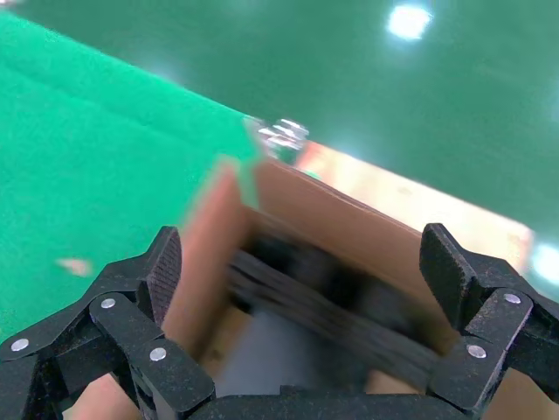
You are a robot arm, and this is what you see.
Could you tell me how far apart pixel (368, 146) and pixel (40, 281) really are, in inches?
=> Around 17.5 inches.
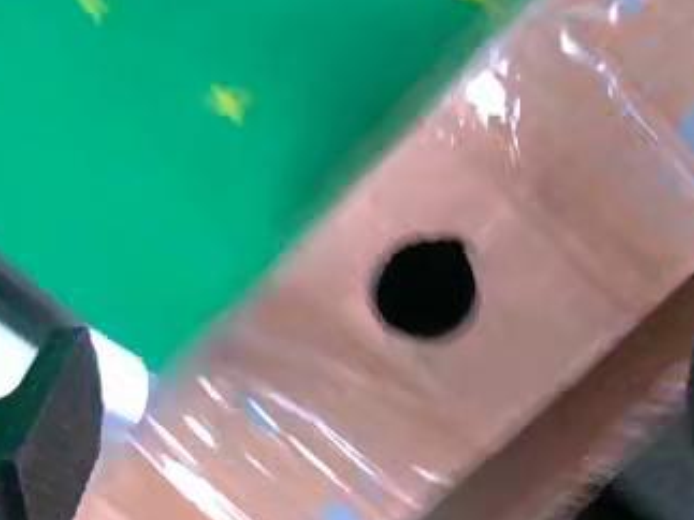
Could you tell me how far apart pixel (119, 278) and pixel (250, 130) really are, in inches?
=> Around 3.7 inches.
